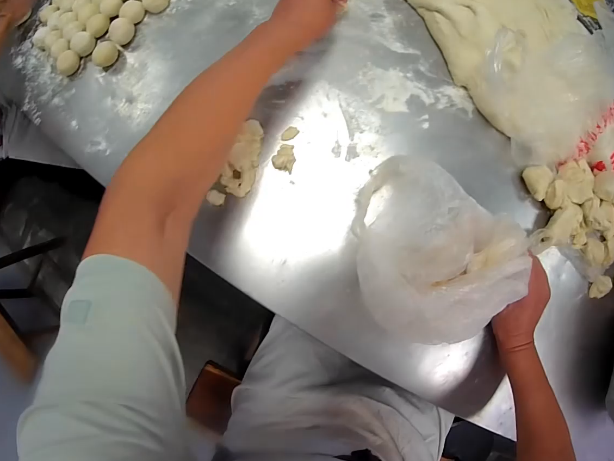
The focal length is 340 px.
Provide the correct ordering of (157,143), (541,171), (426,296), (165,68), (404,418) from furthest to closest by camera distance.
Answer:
1. (404,418)
2. (165,68)
3. (541,171)
4. (426,296)
5. (157,143)

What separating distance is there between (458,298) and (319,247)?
18.4 centimetres

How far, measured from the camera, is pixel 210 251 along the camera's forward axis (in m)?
0.423

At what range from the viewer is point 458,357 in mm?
405

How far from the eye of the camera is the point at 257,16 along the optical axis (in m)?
0.423

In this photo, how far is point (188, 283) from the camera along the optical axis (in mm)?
1322

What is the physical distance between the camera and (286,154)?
40.3 centimetres

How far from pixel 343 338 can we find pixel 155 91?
0.435 m

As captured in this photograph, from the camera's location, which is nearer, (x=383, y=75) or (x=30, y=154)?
(x=383, y=75)

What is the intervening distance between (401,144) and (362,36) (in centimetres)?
16.8

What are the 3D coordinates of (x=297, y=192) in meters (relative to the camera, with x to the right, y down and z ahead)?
(-0.012, -0.048, 0.416)

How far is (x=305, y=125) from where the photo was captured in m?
0.417

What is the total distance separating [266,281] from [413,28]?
42.0 centimetres

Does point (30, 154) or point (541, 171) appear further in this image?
point (30, 154)

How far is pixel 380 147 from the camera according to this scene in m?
0.414

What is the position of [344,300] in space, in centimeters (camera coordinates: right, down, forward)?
(4.8, 8.7, 41.4)

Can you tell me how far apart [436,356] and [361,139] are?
12.06 inches

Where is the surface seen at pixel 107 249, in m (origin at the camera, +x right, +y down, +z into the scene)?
(-0.148, 0.016, 0.218)

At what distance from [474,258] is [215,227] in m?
0.323

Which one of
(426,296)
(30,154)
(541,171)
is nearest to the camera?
(426,296)

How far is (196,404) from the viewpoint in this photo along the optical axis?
56.2 cm

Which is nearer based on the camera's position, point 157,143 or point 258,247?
point 157,143

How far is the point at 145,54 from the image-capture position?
1.401 feet
